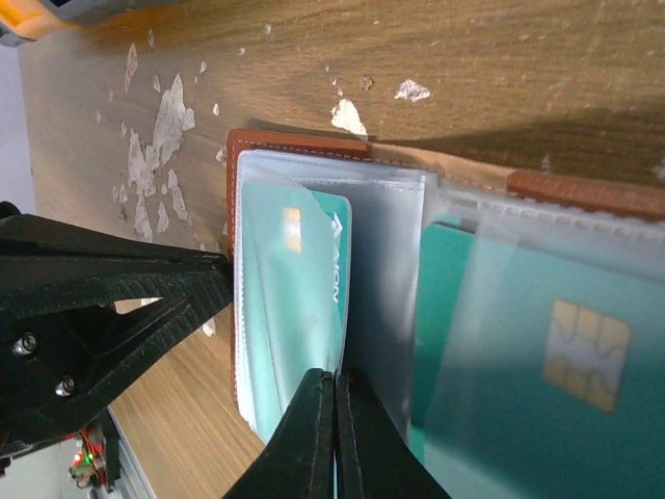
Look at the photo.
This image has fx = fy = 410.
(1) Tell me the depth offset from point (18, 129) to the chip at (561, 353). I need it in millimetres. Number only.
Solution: -474
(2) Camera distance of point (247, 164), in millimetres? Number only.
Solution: 122
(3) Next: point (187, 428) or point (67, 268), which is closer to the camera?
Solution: point (67, 268)
